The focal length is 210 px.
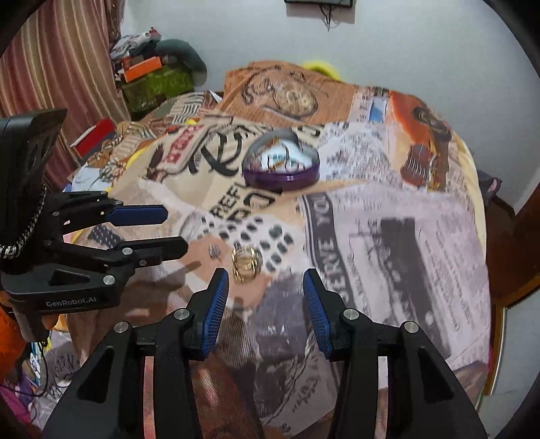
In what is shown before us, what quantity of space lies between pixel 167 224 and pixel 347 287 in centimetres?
21.2

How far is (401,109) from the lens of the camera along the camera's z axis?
47.2cm

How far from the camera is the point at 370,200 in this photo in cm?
20.8

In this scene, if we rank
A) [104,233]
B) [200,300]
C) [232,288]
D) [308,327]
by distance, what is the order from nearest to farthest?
[200,300]
[308,327]
[232,288]
[104,233]

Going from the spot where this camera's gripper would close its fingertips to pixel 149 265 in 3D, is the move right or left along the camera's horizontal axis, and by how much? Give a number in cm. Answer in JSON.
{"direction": "left", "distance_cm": 7.7}

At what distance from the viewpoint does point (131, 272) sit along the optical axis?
0.107m

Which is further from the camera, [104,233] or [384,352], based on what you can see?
[104,233]

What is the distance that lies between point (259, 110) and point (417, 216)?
44.5 centimetres

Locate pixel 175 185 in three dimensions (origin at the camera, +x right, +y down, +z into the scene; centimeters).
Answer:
(-13.0, -5.6, 28.6)

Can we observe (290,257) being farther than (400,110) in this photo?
No

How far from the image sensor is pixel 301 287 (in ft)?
0.514

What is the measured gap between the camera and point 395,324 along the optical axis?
0.437 feet

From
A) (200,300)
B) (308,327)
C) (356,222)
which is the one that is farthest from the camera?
(356,222)

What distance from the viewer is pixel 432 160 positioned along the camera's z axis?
35.6 cm

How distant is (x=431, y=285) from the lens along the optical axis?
0.528 ft

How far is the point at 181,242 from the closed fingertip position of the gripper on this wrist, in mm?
67

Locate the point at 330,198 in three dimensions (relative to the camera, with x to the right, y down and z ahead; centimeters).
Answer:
(7.1, -2.7, 21.2)

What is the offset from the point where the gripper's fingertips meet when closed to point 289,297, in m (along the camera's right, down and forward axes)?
(0.019, 0.020, 0.022)

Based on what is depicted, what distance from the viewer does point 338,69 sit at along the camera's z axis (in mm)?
979

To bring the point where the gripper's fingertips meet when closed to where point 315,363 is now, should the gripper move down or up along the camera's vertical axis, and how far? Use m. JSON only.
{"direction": "down", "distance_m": 0.055}

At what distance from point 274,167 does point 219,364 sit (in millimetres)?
223

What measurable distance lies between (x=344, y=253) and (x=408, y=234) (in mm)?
95

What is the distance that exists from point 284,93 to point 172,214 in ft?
1.501

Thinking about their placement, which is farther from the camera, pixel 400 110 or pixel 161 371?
pixel 400 110

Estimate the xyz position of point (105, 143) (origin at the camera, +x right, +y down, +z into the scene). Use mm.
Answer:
(-738, -374, 715)

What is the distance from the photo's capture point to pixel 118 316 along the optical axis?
129 mm

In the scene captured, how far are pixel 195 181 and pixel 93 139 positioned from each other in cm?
105.0
